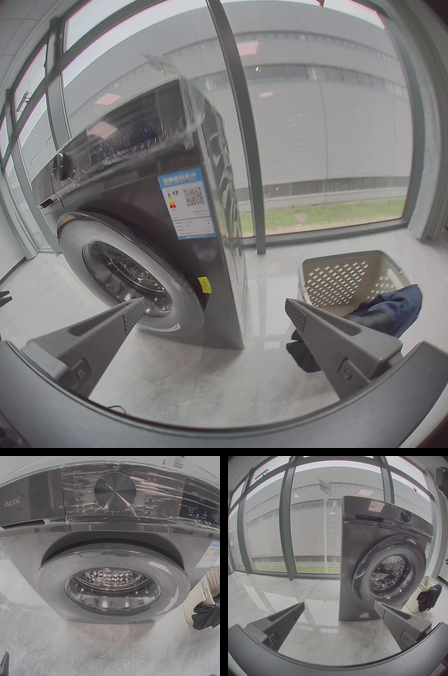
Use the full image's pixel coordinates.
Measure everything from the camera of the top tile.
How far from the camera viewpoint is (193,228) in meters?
0.24

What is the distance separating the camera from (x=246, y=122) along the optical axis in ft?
2.20

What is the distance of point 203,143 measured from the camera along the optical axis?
0.616ft

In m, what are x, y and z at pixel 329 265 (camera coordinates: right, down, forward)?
(0.383, 0.149, 0.484)

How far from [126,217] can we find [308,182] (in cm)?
104.9

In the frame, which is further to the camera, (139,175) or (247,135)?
(247,135)

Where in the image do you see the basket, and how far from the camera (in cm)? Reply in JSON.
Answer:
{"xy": [346, 280], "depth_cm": 50.4}

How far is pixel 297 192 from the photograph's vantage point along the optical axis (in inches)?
38.25

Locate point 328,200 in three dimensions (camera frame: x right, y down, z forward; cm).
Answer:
(75.3, -16.7, 97.6)

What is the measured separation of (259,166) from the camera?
2.537 feet

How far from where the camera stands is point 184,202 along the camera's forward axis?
215mm

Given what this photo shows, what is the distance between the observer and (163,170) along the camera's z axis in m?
0.19

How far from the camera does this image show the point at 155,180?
0.660 ft

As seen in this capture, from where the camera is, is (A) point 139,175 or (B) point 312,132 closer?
(A) point 139,175

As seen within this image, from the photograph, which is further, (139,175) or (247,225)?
(247,225)

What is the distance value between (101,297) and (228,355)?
1.834 ft

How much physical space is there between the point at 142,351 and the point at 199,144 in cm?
88.5

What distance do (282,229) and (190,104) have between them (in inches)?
43.20
